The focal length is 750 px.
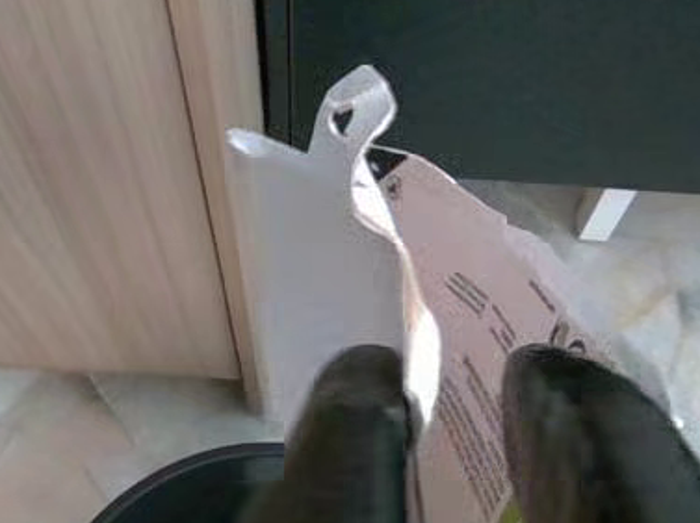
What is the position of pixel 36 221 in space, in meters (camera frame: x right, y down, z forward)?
(-0.219, -0.027, 0.529)

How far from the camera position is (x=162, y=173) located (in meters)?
0.481

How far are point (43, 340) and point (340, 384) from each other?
0.714 meters

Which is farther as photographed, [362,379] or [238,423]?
[238,423]

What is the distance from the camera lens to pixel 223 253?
0.574 metres

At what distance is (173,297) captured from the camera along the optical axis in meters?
0.642

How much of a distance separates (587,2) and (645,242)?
47.0 cm

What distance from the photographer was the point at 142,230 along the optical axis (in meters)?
0.540

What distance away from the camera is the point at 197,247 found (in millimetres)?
563

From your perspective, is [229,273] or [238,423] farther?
[238,423]

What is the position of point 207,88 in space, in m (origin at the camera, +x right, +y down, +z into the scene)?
(-0.077, -0.092, 0.415)

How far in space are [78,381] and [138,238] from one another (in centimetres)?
37.8

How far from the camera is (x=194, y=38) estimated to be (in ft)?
1.260

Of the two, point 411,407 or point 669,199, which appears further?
point 669,199

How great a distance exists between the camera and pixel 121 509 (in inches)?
20.01

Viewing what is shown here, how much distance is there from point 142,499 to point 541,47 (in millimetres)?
456

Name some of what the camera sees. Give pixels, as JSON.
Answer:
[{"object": "white paper wrapper", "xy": [446, 314]}]

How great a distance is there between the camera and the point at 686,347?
2.950 feet
